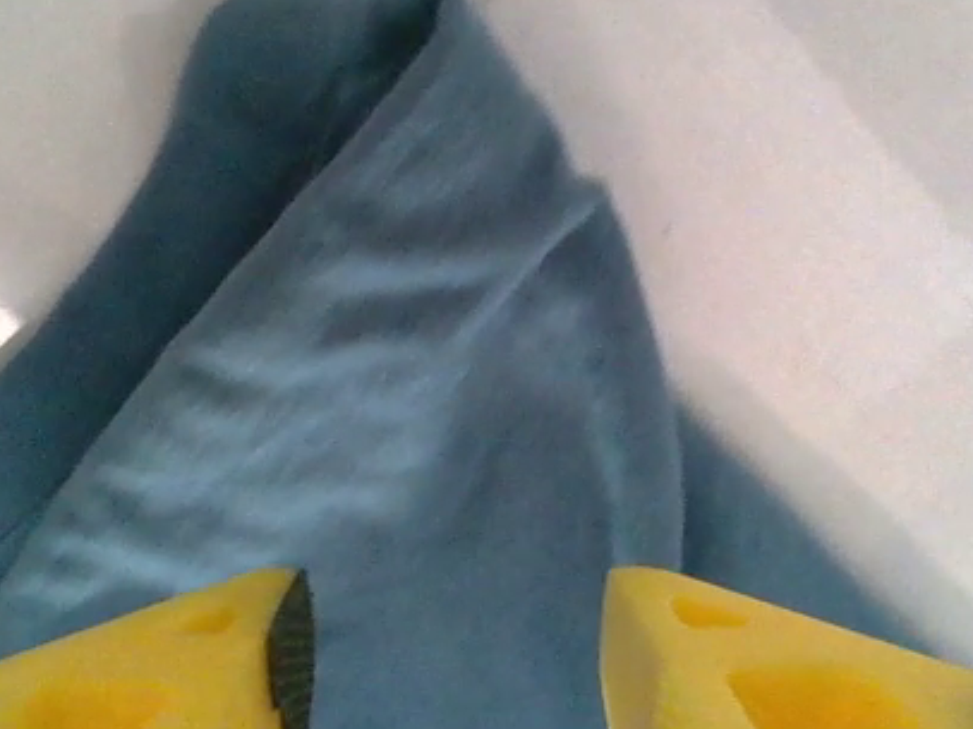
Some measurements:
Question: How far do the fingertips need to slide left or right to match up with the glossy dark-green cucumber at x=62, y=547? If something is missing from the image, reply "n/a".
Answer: n/a

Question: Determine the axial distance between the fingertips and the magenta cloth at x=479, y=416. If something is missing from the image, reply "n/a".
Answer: n/a

